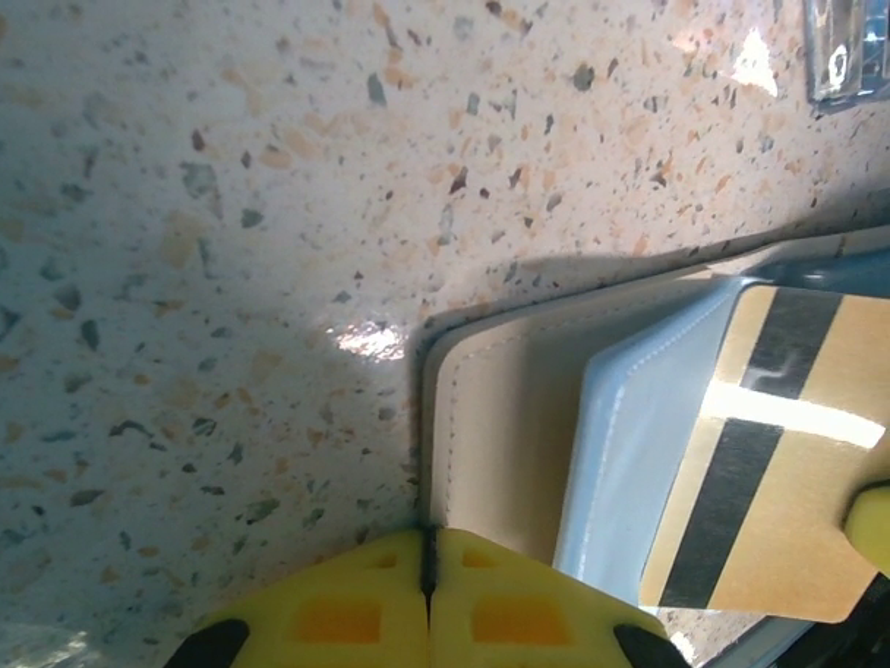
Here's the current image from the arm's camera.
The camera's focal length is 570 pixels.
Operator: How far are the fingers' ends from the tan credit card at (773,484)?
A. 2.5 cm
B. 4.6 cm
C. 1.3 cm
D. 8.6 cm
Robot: D.
